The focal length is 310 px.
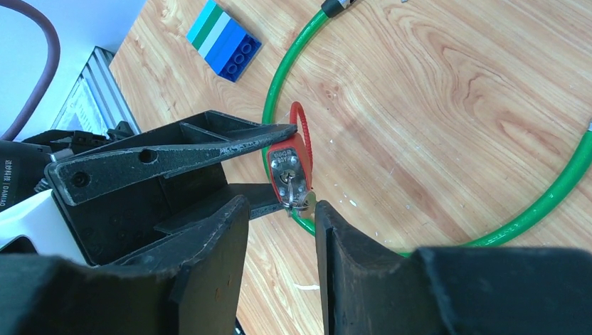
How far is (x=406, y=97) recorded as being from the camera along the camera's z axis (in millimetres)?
297

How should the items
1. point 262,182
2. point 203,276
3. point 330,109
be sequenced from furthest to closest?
point 262,182 → point 330,109 → point 203,276

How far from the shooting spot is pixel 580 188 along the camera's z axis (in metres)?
0.23

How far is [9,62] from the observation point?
1.821ft

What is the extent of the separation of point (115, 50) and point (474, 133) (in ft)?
2.29

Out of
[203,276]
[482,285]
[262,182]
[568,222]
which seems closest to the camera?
[482,285]

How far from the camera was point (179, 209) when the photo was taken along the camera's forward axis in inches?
7.91

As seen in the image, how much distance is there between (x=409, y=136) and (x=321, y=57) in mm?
136

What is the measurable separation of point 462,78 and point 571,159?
104 millimetres

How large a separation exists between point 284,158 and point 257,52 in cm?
28.5

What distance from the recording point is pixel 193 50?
464mm

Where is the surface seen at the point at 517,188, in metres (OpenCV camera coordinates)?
(0.179, 0.017, 0.246)

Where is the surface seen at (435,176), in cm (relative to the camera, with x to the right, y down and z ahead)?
(12.7, 0.8, 27.9)

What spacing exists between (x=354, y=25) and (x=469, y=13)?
0.11 metres

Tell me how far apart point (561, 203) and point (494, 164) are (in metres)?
0.05

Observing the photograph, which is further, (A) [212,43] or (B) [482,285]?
(A) [212,43]

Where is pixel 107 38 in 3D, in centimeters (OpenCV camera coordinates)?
(-39.0, -26.7, 61.9)

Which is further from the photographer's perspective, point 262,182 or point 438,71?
point 262,182

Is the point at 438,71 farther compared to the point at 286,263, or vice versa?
the point at 286,263

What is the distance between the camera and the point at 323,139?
33.9cm

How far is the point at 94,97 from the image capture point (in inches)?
23.81

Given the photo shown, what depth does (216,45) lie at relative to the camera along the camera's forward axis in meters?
0.39

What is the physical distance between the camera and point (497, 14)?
0.26m
